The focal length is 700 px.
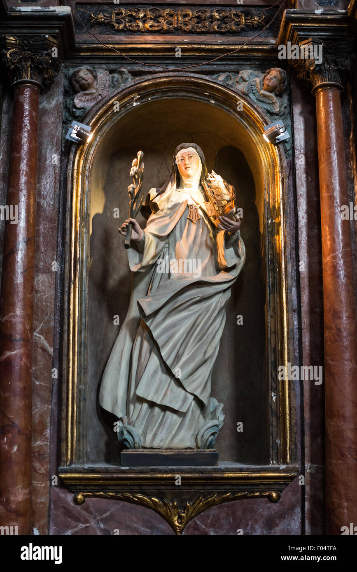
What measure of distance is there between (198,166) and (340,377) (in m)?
2.20

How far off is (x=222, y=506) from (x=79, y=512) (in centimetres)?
103

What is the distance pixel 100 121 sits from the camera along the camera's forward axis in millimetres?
5820

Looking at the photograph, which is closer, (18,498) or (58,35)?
(18,498)

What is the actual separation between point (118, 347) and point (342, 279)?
183 centimetres

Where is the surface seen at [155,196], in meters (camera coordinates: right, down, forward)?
(-0.20, -0.77, 6.00)

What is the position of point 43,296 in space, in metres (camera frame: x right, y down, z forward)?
(-1.04, 0.08, 5.36)

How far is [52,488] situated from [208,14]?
4.14m

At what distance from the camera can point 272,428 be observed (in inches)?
207

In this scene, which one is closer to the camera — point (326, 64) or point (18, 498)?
point (18, 498)

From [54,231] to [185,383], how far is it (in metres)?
1.57

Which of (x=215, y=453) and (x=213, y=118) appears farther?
(x=213, y=118)

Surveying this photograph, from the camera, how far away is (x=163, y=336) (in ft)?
17.5

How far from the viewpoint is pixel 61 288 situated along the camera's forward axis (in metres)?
5.41

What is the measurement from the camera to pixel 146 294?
5.67m

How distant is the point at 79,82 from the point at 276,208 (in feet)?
6.37

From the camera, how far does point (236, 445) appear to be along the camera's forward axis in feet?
19.1

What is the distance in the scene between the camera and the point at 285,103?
5883mm

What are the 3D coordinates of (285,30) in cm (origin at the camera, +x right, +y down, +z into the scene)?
(88, -210, 572)

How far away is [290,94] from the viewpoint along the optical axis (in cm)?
588

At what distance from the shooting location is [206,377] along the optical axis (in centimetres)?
537
